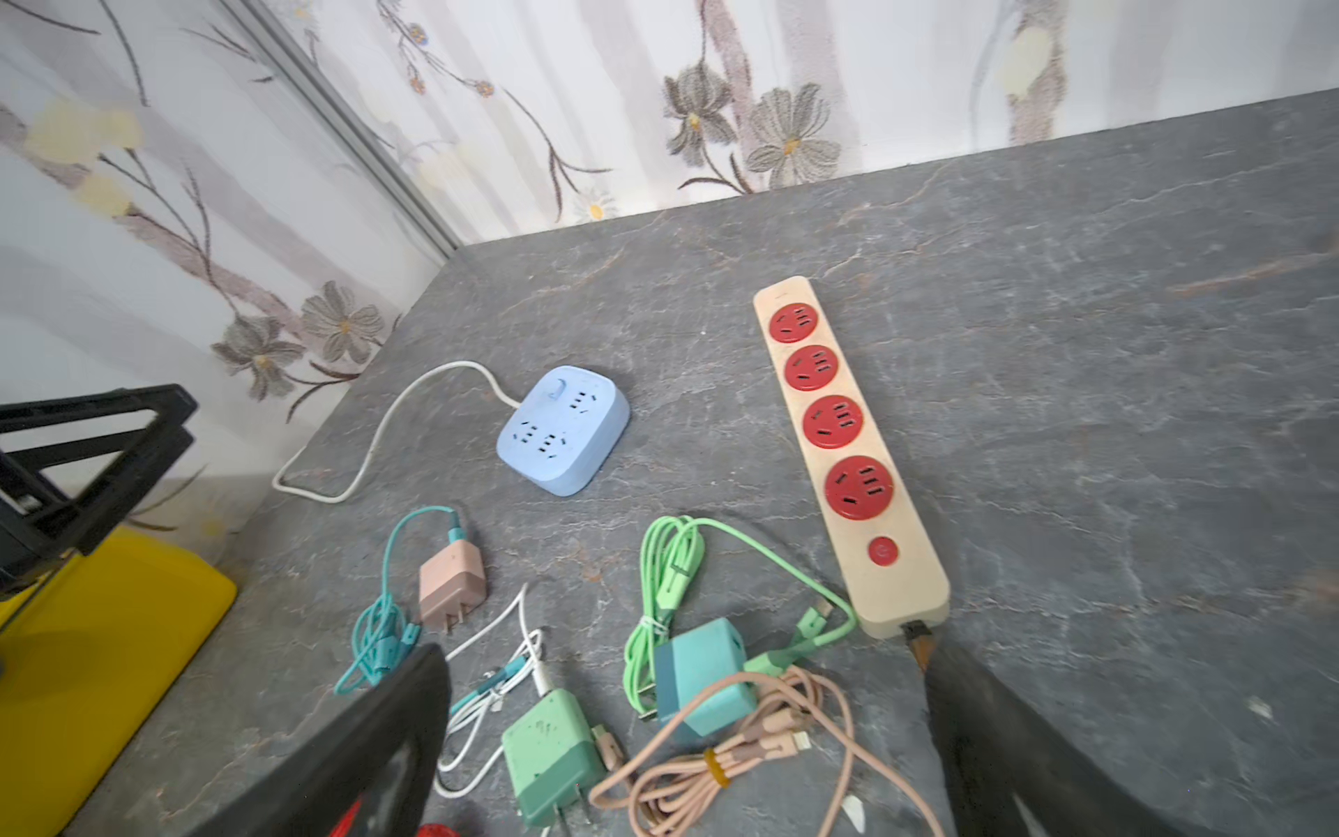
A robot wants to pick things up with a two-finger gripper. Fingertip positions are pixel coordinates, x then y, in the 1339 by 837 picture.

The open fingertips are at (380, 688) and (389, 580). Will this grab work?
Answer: Yes

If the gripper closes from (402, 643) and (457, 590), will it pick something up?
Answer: No

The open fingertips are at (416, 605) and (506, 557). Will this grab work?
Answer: Yes

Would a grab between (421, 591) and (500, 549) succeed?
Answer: Yes

